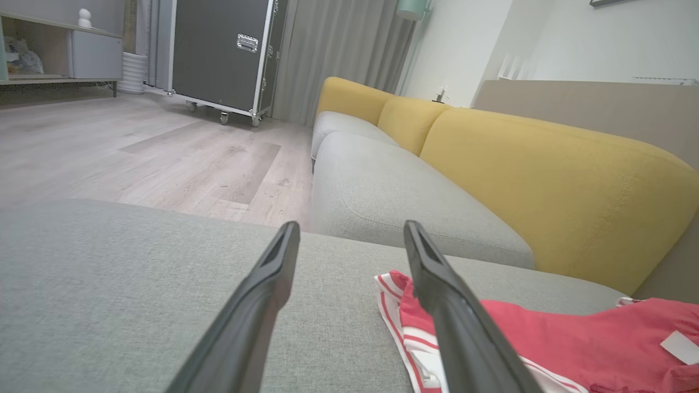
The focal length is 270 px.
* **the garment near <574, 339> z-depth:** 25.5 centimetres.
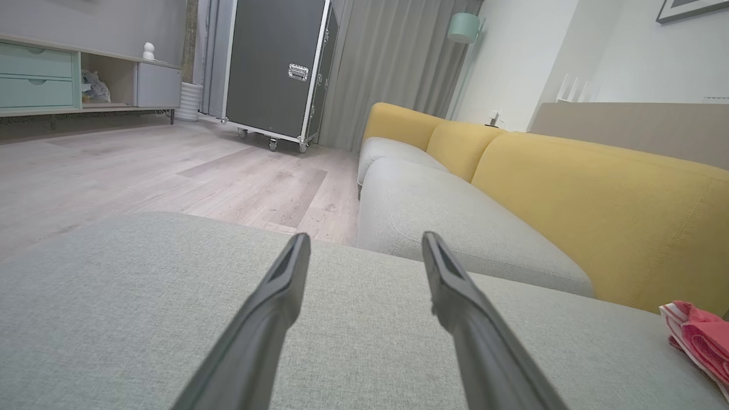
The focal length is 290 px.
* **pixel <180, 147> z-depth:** 198.6 centimetres.
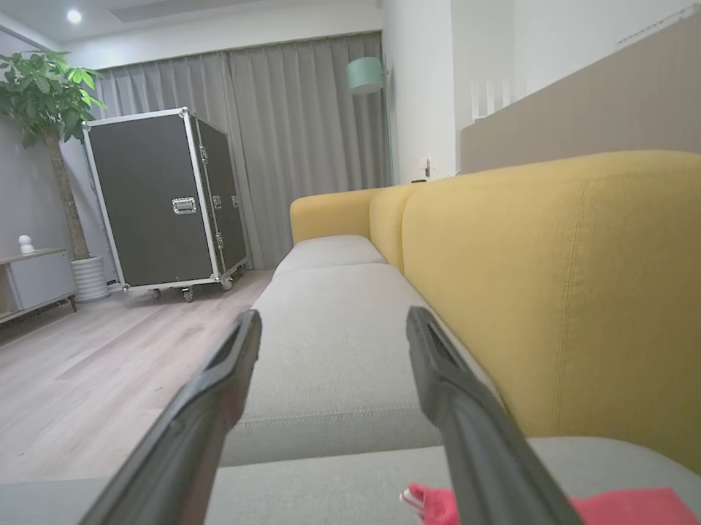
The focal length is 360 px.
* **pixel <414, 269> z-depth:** 135.3 centimetres.
